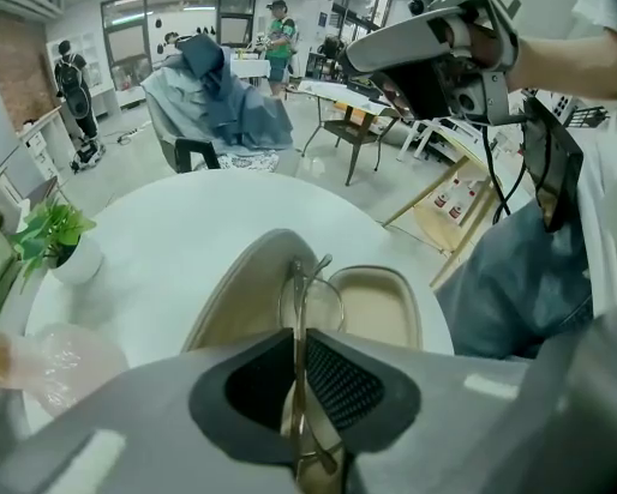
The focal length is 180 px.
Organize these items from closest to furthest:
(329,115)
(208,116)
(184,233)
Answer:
1. (184,233)
2. (208,116)
3. (329,115)

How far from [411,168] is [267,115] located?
197.0cm

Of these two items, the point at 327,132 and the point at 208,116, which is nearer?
the point at 208,116

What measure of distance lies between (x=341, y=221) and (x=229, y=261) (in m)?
0.140

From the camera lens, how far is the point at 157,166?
1.184 metres

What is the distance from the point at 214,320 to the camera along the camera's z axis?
7.9 centimetres

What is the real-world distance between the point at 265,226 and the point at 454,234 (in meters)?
1.130

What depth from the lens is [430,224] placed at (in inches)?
35.62

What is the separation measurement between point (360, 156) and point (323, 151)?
17.00 inches

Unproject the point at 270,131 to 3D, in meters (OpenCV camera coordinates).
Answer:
(-0.160, -0.505, 0.692)

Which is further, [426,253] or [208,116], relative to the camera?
[426,253]

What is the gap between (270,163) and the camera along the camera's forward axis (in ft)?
2.033

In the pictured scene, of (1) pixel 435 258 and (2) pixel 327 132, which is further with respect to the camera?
(2) pixel 327 132

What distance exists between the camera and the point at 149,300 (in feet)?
0.422

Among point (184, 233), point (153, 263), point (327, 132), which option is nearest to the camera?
point (153, 263)

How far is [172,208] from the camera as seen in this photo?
189 mm

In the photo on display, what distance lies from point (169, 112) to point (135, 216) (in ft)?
1.738

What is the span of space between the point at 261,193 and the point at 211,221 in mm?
74

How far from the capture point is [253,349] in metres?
0.077

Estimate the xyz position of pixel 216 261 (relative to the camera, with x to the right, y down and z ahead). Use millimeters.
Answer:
(-90, 15, 165)

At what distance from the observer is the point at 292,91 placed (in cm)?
303.0

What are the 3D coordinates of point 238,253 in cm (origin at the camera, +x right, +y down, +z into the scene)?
(-7.1, 0.7, 17.4)

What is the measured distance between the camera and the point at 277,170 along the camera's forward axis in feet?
2.051
